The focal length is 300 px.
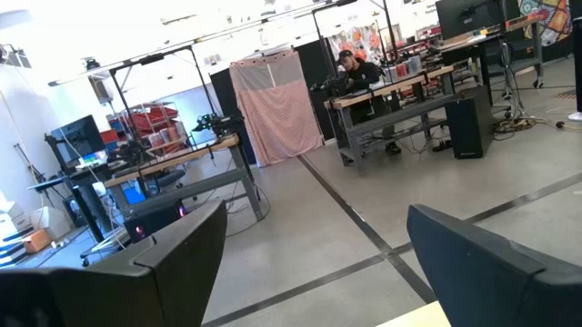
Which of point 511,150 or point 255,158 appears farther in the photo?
point 255,158

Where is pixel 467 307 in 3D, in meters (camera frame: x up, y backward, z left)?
(-0.038, -0.077, -0.045)

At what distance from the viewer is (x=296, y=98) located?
508.3 centimetres

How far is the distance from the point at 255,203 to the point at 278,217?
11.65 inches

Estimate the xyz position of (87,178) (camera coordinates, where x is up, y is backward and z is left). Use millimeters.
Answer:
(-147, -3021, 2163)

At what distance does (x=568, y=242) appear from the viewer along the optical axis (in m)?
1.465

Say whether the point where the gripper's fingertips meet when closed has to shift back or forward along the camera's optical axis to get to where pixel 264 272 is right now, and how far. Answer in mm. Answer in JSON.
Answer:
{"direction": "forward", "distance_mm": 1927}

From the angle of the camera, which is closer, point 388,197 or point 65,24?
point 388,197

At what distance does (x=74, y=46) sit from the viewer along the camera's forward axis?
3862 mm

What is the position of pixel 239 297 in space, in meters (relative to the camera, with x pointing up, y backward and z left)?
(-0.840, -1.854, 0.364)

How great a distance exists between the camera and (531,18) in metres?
4.106

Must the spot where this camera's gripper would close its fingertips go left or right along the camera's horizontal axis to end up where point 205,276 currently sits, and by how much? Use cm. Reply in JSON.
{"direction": "left", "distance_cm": 3.7}

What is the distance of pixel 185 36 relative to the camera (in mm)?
4546

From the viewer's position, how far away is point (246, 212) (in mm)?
3284

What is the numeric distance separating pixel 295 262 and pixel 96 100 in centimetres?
372.0

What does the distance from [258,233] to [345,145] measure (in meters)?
1.573

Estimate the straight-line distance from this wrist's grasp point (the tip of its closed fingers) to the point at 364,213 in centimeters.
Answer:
241.9

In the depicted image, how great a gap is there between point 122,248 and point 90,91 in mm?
2270

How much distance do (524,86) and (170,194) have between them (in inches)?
209.58

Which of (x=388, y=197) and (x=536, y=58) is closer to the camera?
(x=388, y=197)

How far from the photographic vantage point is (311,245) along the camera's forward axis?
2193mm

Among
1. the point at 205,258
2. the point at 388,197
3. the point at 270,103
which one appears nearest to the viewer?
the point at 205,258

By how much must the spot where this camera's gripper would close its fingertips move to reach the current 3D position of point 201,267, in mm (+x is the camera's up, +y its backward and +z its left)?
(-11, 27, 37)

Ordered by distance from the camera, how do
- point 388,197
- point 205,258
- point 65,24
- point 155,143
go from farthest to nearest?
point 65,24 → point 155,143 → point 388,197 → point 205,258

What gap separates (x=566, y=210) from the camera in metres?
1.694

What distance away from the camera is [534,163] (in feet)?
7.670

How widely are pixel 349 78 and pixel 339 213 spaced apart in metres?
1.695
